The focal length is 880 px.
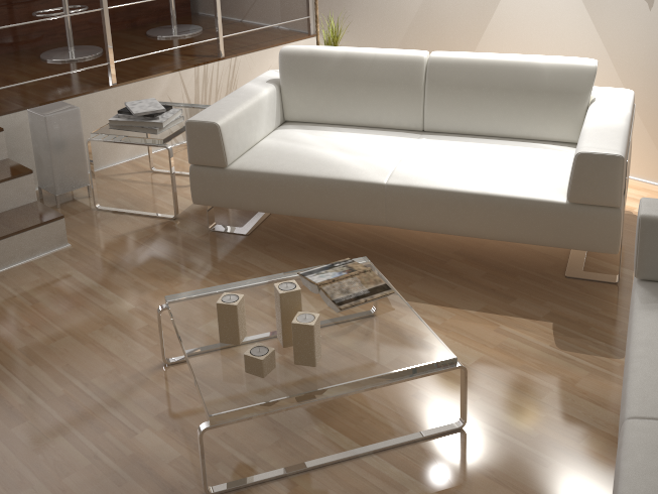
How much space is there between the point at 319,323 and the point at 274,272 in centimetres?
109

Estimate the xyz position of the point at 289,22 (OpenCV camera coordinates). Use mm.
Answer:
(-265, -1511, 5829)

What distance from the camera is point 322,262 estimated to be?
3733 mm

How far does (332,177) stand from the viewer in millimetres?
3573

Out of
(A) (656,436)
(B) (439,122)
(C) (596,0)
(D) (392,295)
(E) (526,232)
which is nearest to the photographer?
(A) (656,436)

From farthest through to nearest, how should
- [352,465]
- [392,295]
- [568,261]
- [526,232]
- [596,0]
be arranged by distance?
1. [596,0]
2. [568,261]
3. [526,232]
4. [392,295]
5. [352,465]

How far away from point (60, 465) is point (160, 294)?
99 centimetres

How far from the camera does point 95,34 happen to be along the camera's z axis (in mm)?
5955

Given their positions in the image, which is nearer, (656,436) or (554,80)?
(656,436)

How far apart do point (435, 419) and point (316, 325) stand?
0.51 metres

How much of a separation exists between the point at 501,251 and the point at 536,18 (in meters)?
1.43

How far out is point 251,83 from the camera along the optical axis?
4169 millimetres

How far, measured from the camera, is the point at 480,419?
2.77 meters

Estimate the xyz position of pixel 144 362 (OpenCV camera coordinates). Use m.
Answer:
(-0.64, 0.39, 3.11)

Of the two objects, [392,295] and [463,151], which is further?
[463,151]

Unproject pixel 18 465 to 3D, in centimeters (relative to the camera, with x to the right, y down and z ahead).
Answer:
(-90, 63, 266)

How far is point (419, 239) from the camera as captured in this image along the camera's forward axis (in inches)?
153

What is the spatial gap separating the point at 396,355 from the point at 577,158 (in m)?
1.08

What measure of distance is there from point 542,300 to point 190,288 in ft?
4.47

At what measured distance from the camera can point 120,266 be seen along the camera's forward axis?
377 centimetres

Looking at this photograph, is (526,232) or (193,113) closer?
(526,232)

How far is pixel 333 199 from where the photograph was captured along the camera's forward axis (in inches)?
141

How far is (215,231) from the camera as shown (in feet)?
13.3
